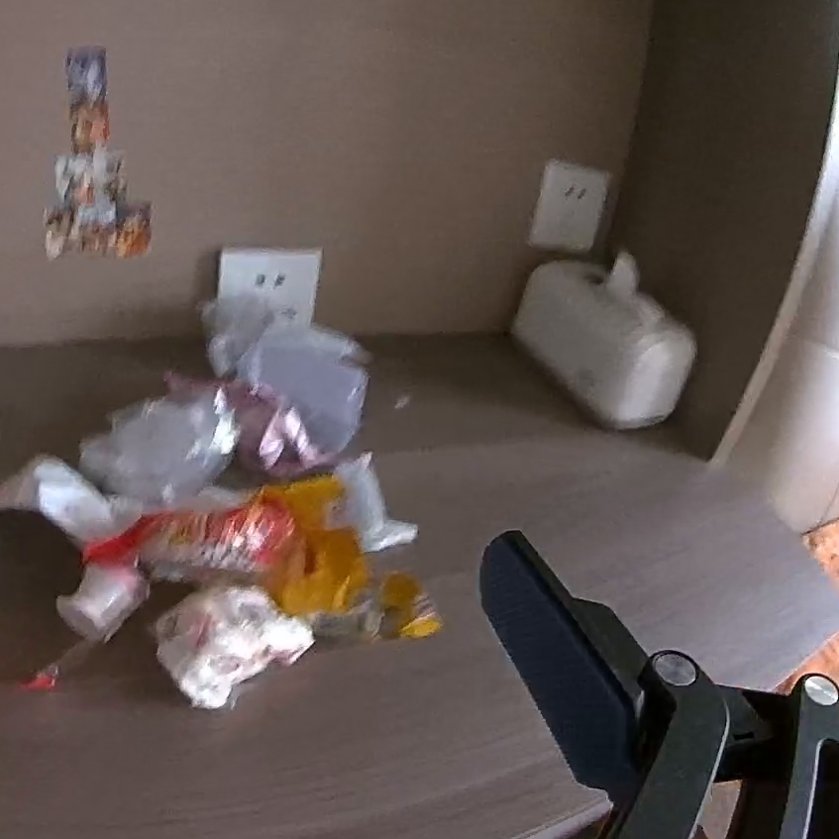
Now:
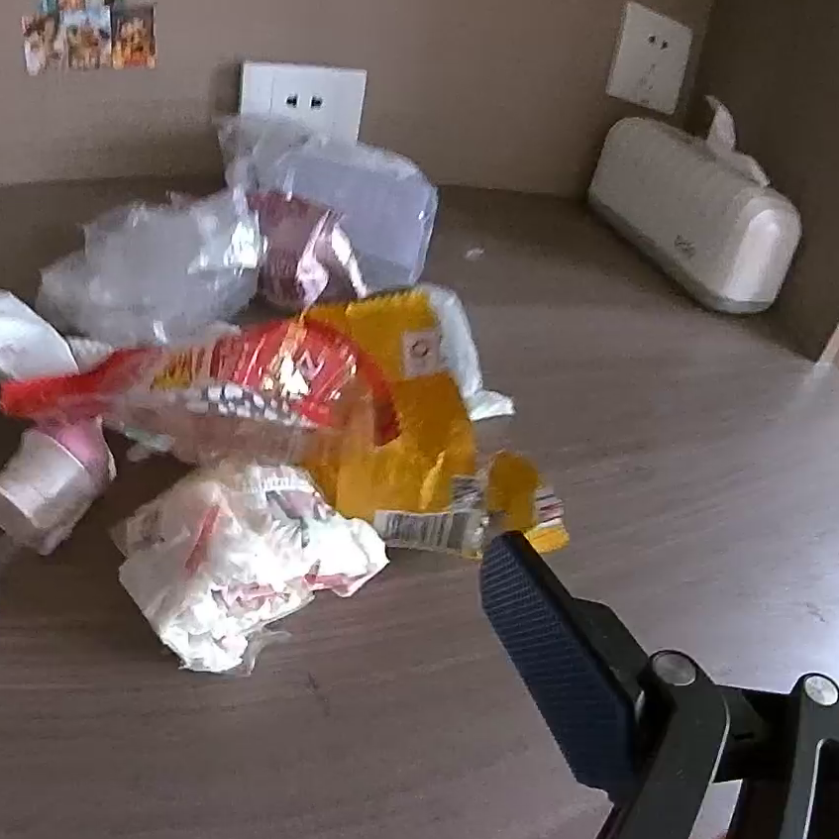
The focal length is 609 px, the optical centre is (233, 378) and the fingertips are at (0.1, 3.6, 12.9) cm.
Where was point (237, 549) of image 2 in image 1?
[223, 637]
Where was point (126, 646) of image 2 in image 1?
[157, 695]
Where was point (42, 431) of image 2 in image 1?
[98, 565]
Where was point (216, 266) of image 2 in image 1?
[204, 452]
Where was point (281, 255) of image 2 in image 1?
[250, 432]
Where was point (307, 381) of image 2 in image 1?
[263, 538]
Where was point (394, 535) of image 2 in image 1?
[320, 626]
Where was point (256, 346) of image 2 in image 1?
[232, 518]
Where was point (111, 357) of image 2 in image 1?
[140, 518]
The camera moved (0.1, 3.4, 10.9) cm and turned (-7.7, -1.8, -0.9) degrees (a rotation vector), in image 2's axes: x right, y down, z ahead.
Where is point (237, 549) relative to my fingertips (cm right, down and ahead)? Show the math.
Same point in image 1: (223, 637)
Lens distortion: too large to triangulate
Depth by eye ≈ 13.3 cm
Right of the camera ≈ 0.1 cm
Down from the camera ≈ 3.9 cm
From the fingertips = (right, down, depth) − fingertips = (0.1, 3.9, 13.3) − (0.1, 3.6, 12.9) = (0.0, 0.3, 0.4) cm
Between the fingers? yes
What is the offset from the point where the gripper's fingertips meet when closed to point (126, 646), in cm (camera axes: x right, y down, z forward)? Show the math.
Same point in image 1: (157, 695)
Lens distortion: too large to triangulate
Depth by eye ≈ 15.1 cm
Right of the camera ≈ -2.9 cm
Down from the camera ≈ 7.2 cm
From the fingertips = (right, down, depth) − fingertips = (-2.9, 7.2, 15.1) − (0.1, 3.6, 12.9) = (-3.0, 3.6, 2.2) cm
Between the fingers? no
